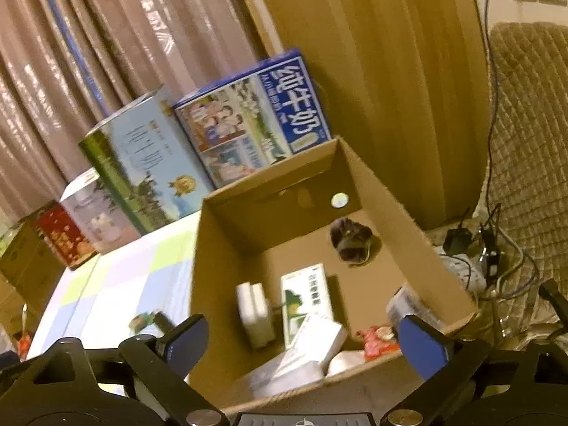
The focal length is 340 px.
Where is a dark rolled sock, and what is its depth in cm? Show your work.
Pixel: (350, 238)
Opposite edges: (341, 218), (367, 263)
Apparent span = sqrt((367 - 341)**2 + (263 - 218)**2) = 52 px
Real span ~ 7.2 cm
Distance from the camera = focal length * real span / apparent span = 340 * 7.2 / 52 = 47.1 cm
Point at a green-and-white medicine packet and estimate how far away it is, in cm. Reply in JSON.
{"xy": [307, 291], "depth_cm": 41.1}
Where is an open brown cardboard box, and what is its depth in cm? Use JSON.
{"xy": [231, 259], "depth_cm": 48.9}
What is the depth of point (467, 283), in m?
0.699
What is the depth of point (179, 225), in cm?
73.0
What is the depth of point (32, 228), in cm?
127.9
